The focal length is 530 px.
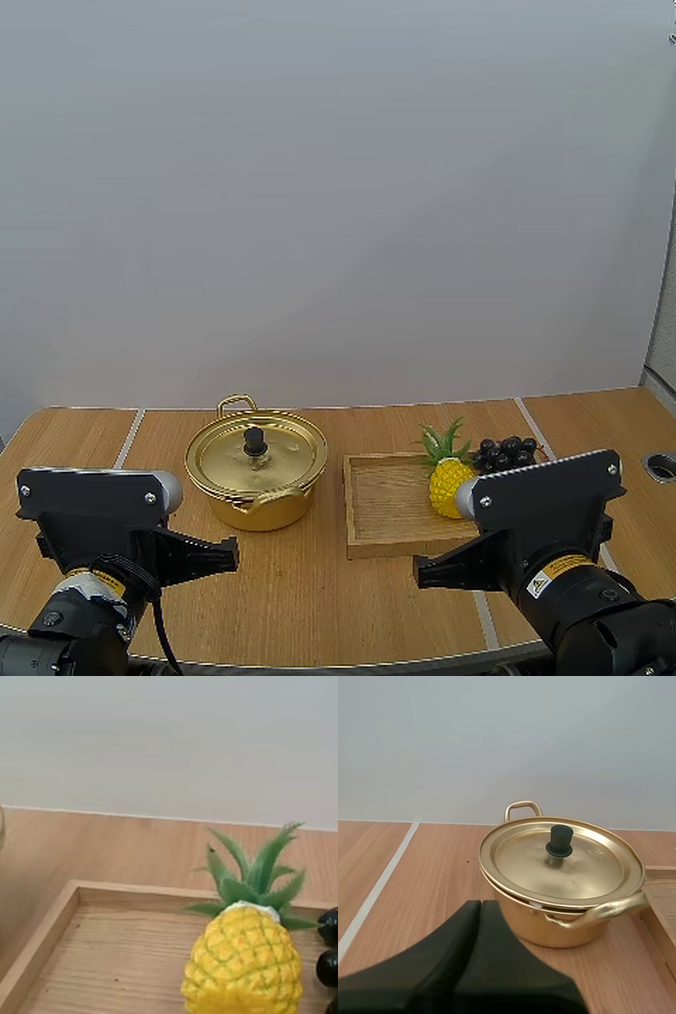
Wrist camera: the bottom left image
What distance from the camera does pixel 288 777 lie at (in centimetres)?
45.5

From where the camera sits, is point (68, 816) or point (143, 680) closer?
point (143, 680)

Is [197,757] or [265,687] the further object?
[197,757]

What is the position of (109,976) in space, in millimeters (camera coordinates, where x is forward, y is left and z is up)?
(302, 34, -75)

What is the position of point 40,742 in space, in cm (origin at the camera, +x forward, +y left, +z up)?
(48.6, 10.9, 8.7)

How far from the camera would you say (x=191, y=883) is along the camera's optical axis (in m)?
0.400

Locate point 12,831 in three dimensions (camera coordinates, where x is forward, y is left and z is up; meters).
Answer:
(0.481, 0.133, 0.010)

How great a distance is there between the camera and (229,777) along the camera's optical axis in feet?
1.529

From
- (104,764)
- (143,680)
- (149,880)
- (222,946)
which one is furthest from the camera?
(104,764)

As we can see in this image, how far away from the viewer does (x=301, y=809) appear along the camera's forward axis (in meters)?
0.466

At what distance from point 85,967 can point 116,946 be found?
0.080 ft

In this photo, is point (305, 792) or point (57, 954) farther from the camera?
point (305, 792)

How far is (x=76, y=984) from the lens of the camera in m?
0.297

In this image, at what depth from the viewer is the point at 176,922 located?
344mm

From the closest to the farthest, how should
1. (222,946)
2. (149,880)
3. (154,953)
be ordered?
1. (222,946)
2. (154,953)
3. (149,880)

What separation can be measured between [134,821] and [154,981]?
0.733 feet

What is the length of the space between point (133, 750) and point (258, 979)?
29.4 cm

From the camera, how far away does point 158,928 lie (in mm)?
339

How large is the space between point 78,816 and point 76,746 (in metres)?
0.063

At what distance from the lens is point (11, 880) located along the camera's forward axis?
412 mm

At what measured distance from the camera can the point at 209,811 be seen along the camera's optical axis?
48.5 cm

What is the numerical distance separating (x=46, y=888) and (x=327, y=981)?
0.223 meters

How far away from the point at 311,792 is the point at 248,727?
0.078 metres
